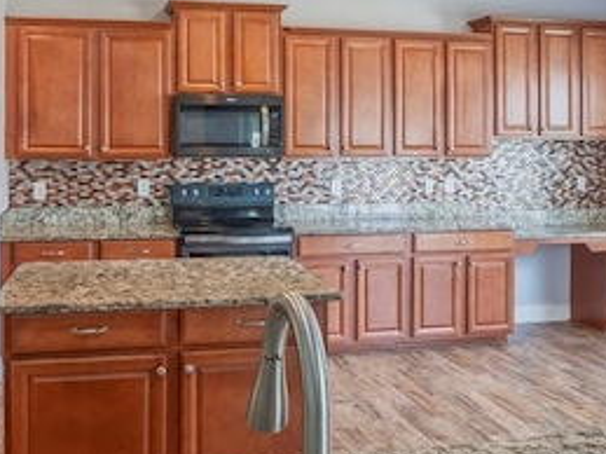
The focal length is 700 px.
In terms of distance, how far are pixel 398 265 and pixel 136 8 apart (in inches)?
99.5

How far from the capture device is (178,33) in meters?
4.44

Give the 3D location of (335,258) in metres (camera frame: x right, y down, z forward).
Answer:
(0.20, 0.19, 4.63)

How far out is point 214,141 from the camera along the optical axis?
14.9 feet

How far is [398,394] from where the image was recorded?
13.4 feet

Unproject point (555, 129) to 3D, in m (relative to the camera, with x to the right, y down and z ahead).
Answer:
(1.87, -0.75, 5.38)

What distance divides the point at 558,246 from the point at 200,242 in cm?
304

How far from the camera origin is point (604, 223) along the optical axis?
5718mm

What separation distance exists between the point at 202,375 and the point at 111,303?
0.40 meters

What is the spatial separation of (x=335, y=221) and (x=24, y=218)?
2139 millimetres

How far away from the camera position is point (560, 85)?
5.34m

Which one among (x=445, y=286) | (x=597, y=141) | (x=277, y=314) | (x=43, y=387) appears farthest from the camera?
(x=597, y=141)

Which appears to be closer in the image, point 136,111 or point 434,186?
point 136,111

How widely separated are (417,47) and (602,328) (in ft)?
8.25

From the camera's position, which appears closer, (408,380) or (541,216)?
(408,380)

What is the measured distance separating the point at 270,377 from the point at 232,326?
4.86 ft

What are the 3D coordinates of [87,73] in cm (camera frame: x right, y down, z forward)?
(-139, -99, 433)

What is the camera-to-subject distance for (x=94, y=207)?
470 centimetres

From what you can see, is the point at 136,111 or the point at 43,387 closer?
the point at 43,387

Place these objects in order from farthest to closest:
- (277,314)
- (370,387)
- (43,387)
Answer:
(370,387) > (43,387) > (277,314)

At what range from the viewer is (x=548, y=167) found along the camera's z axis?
5724 mm

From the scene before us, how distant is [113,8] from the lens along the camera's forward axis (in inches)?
184

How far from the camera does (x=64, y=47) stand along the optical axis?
4260 millimetres
